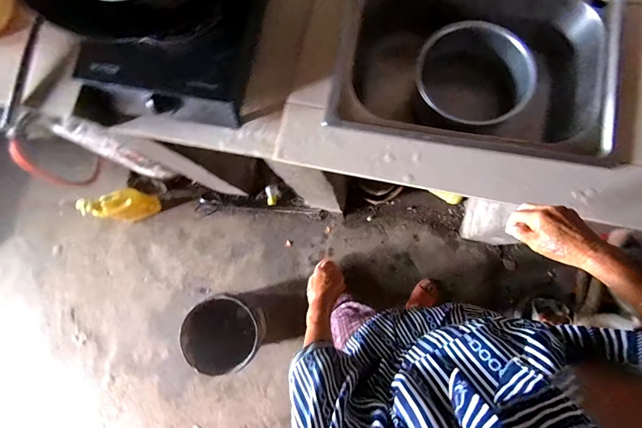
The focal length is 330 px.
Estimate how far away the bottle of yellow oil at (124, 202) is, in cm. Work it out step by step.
Endpoints: (75, 204), (161, 204)
Actual size ≈ 31.7 cm
Apparent size = 161 − 75 = 86 px
Distance from the camera = focal length × actual size / apparent size = 330 × 31.7 / 86 = 121.6 cm
